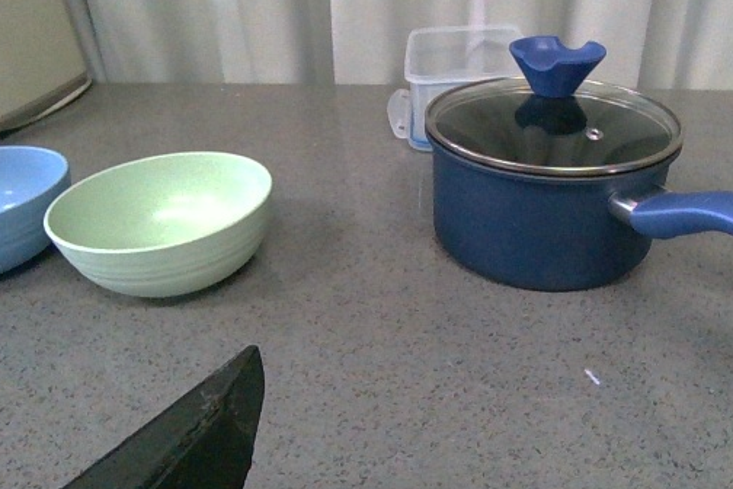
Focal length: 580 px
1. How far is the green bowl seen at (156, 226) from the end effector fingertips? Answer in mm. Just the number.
375
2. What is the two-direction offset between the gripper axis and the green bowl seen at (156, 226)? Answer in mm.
left 212; down 131
